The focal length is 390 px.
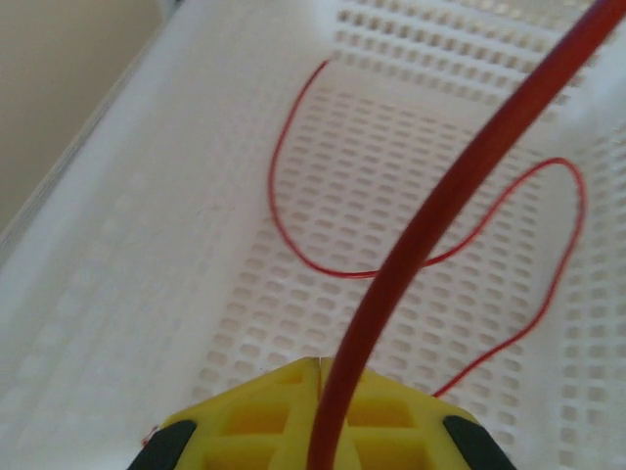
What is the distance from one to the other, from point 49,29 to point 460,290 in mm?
315

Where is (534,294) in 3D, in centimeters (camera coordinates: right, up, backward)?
(13.3, -3.6, -22.9)

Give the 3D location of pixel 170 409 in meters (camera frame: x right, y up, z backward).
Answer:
(-0.072, -0.088, -0.193)

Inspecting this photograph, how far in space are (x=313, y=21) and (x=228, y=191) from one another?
0.134m

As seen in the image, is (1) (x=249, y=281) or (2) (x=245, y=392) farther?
(1) (x=249, y=281)

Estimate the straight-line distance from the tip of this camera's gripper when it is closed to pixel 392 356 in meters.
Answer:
0.129

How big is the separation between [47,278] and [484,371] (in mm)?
211

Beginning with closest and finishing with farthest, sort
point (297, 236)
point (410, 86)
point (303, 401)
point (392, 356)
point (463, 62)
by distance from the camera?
point (303, 401) → point (392, 356) → point (297, 236) → point (463, 62) → point (410, 86)

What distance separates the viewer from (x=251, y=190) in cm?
24.1

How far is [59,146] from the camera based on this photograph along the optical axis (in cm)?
27.5

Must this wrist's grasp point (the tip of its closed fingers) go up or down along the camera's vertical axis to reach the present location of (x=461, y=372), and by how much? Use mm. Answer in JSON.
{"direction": "down", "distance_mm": 39}

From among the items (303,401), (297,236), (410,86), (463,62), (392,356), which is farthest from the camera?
(410,86)

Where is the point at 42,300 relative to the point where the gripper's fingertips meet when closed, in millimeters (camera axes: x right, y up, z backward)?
(-95, 12, -38)

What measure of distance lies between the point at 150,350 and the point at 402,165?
187mm

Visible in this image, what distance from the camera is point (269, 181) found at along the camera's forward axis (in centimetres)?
24.4

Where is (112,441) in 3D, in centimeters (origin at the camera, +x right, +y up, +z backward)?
(-9.0, -9.2, -17.0)

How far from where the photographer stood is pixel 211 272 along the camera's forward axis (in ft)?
0.721

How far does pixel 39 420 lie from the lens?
0.457ft

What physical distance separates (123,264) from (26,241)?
41 mm

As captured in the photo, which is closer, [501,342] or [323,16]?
[501,342]

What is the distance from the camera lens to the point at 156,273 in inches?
7.23

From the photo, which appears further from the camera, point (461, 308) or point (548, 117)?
point (548, 117)

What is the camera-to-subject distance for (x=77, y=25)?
0.906ft

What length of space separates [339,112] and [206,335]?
17.1cm

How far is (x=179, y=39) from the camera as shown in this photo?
167mm

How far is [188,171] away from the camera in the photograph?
190 mm

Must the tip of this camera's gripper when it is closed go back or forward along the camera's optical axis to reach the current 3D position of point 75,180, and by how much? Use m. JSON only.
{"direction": "forward", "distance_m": 0.041}
